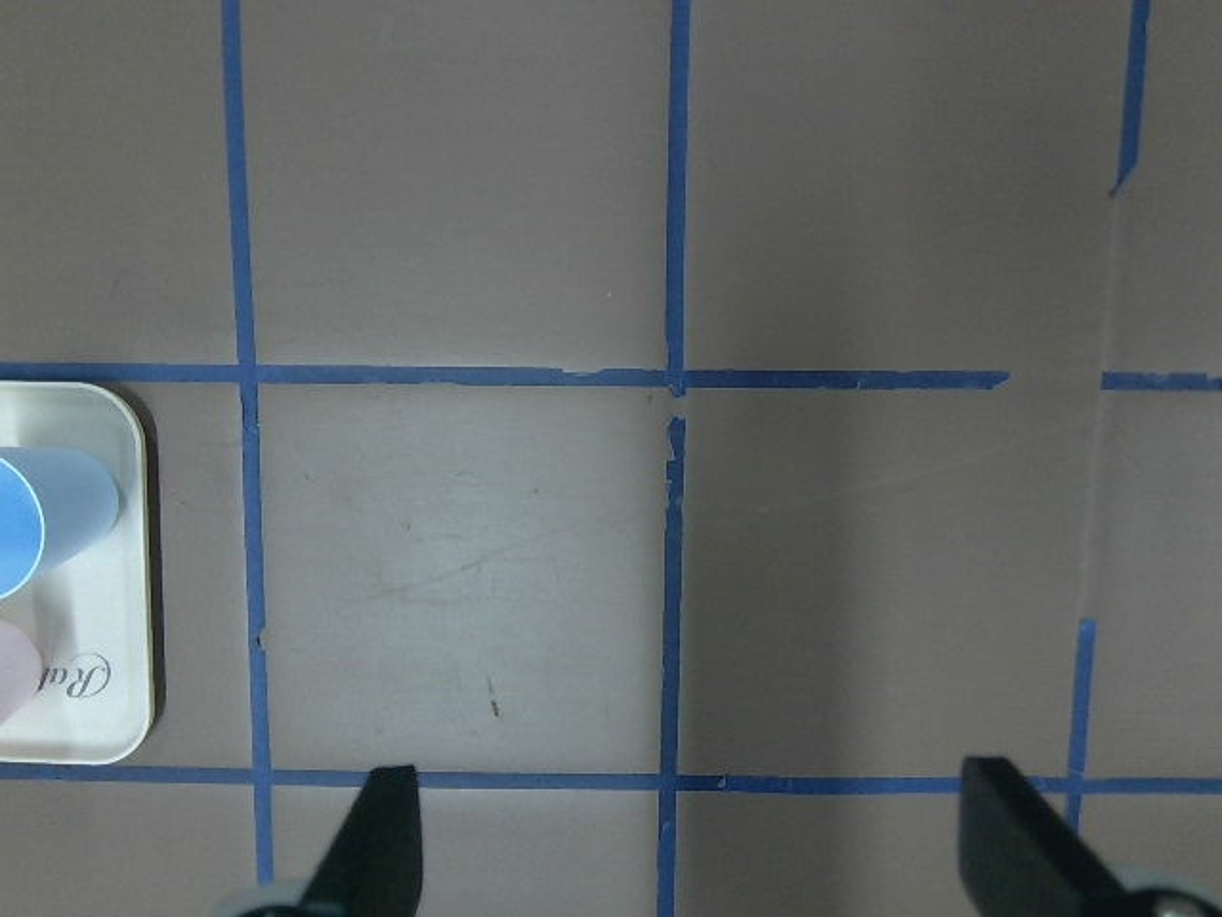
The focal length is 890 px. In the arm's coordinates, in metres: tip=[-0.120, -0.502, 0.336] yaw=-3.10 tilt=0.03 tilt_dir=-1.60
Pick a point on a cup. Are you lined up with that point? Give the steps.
Cup: pixel (58, 491)
Where the gripper would land: (642, 510)
Gap right in the picture ~ -0.291 m
Gap up in the picture ~ 0.024 m
Picture right, in the arm's axes = (cos(yaw), sin(yaw)) = (cos(-3.10), sin(-3.10)) = (-0.999, -0.042)
Picture up, in the arm's axes = (-sin(yaw), cos(yaw)) = (0.042, -0.999)
Move = gap right * picture right + gap up * picture up = -0.291 * (-0.999, -0.042) + 0.024 * (0.042, -0.999) = (0.292, -0.012) m
Goal = tip + move = (-0.120, -0.502) + (0.292, -0.012) = (0.172, -0.514) m
Length of the move = sqrt(0.292**2 + (-0.012)**2) = 0.292 m
Lined up (within 0.02 m)? 0.292 >= 0.02, so no
